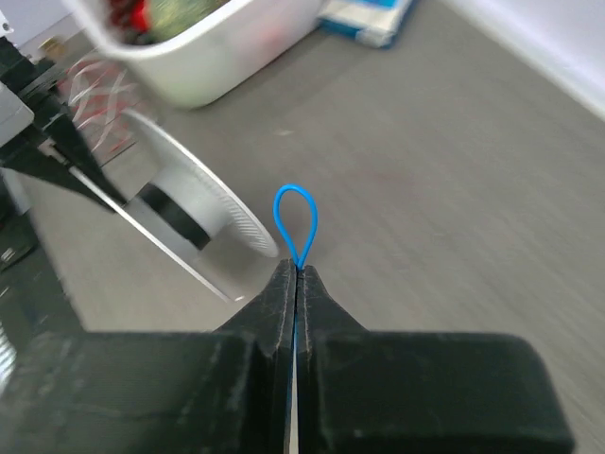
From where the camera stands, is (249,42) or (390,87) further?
(390,87)

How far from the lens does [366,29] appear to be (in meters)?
0.533

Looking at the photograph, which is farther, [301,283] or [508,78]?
[508,78]

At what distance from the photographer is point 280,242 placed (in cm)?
48.4

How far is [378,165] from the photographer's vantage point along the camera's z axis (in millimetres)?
497

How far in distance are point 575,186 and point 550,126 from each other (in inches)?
3.46

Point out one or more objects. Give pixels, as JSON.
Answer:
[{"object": "thin blue cable", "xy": [295, 220]}]

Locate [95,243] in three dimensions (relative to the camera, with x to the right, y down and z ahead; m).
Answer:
(-0.296, 0.024, 0.524)

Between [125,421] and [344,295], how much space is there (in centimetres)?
43.2

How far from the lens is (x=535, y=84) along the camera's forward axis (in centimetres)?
50.0

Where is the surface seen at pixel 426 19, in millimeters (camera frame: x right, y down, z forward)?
(187, -315, 558)

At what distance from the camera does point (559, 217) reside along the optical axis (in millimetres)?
443

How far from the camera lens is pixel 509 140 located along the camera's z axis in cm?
48.2

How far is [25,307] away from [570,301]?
693 millimetres

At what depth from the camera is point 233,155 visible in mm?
534

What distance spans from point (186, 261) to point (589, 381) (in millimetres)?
433

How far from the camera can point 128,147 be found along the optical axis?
565 mm
